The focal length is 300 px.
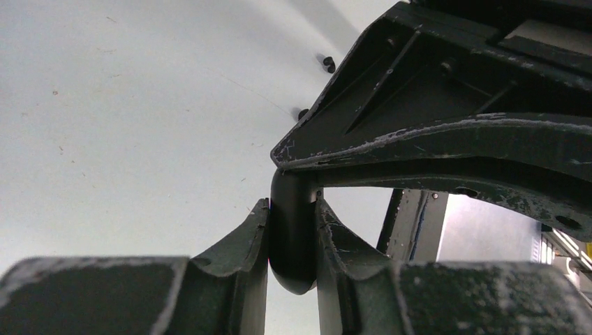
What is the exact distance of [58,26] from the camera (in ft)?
1.009

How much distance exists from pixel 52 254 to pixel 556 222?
0.363 meters

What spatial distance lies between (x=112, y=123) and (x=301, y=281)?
0.291 metres

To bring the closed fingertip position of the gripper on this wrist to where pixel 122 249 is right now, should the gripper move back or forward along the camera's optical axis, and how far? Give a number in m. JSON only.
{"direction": "forward", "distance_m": 0.152}

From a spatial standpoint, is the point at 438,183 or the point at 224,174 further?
the point at 224,174

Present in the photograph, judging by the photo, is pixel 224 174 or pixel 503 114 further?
pixel 224 174

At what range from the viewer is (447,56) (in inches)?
4.15

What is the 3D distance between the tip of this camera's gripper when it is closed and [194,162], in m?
0.240

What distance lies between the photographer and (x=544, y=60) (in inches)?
3.23

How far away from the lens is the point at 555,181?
0.317ft

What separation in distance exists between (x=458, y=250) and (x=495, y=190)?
55.5 centimetres

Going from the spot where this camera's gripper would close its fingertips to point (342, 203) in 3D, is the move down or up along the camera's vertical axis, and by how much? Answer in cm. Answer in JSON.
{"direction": "down", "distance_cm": 3.5}

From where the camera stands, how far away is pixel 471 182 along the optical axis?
11.2 centimetres

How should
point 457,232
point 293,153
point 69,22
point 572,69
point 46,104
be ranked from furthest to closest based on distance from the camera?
point 457,232, point 69,22, point 46,104, point 293,153, point 572,69

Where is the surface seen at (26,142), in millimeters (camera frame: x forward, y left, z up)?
(278, 254, 24)

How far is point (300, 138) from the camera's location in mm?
135

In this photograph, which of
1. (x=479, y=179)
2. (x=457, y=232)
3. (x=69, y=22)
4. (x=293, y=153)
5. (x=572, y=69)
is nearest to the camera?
(x=572, y=69)

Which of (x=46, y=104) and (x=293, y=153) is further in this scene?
(x=46, y=104)

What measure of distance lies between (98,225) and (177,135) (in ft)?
0.406

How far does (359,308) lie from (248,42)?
430 mm

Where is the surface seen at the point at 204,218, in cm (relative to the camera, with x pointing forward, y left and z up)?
(34.9, 10.9, -5.8)

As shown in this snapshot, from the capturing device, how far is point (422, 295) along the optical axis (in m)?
0.032

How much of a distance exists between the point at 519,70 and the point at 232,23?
1.322ft

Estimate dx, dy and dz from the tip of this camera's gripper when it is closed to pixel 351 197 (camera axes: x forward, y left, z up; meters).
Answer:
(0.322, -0.085, -0.027)

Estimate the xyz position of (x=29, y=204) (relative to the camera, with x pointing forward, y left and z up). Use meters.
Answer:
(0.271, 0.245, -0.033)

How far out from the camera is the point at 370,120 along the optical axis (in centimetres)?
11.9

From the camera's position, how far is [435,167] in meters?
0.115
